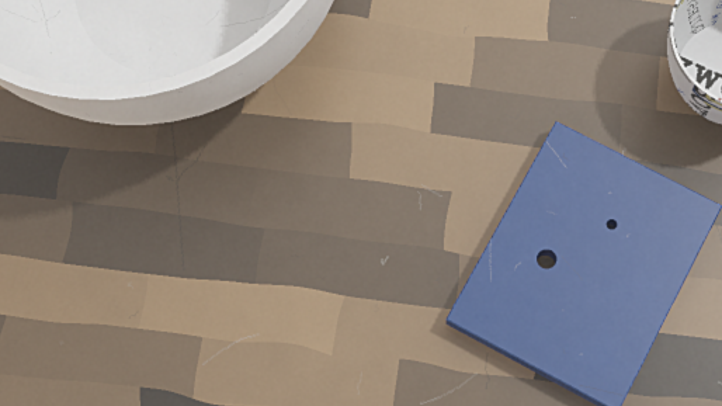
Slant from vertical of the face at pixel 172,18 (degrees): 90°
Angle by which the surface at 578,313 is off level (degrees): 0°
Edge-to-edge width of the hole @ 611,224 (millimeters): 4 mm
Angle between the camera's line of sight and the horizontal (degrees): 74°
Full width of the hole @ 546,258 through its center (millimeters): 8 mm
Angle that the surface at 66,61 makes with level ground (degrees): 48°
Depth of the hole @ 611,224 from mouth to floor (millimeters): 8 mm
